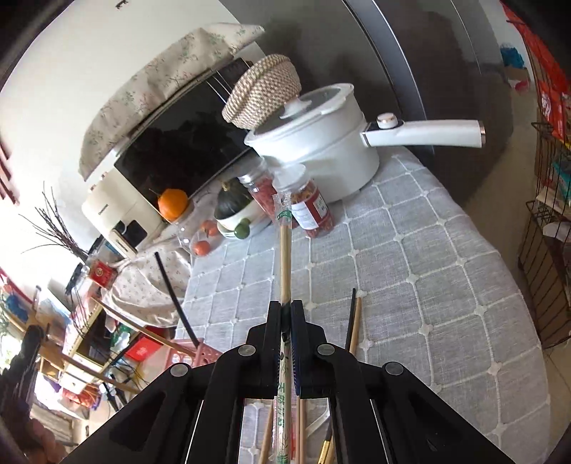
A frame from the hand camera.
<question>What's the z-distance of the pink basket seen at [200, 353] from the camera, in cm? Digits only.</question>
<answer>22.6</answer>
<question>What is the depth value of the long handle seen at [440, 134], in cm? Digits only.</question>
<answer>22.9</answer>
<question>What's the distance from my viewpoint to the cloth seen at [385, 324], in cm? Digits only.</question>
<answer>23.2</answer>
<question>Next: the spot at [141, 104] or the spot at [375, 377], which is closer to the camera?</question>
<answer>spot at [375, 377]</answer>
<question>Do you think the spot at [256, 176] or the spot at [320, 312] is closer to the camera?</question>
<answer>spot at [320, 312]</answer>
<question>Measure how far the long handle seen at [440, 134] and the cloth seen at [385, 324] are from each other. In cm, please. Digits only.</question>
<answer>28.0</answer>
